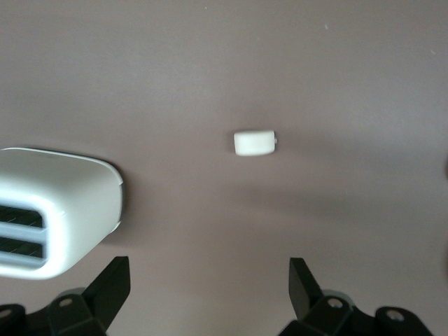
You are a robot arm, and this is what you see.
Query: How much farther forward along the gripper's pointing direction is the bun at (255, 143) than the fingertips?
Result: 9.9 inches
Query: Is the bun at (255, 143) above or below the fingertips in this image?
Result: Above
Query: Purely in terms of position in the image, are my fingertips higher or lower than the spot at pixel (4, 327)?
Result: Higher
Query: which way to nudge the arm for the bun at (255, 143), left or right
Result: Right
